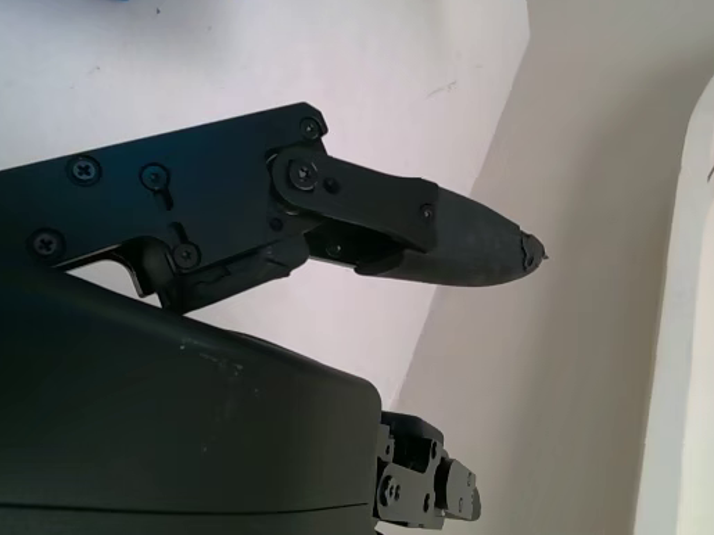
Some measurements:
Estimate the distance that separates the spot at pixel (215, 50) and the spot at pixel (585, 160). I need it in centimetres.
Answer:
Estimated: 82.0cm.
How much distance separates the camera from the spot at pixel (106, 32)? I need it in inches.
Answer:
The spot at pixel (106, 32) sits about 9.3in away.
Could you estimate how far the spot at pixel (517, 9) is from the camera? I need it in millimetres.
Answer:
Close to 773mm.
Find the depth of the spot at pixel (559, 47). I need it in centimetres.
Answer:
109.6cm, roughly.
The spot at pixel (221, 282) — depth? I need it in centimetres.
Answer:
Depth: 8.5cm.
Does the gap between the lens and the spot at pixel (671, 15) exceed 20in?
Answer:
Yes.
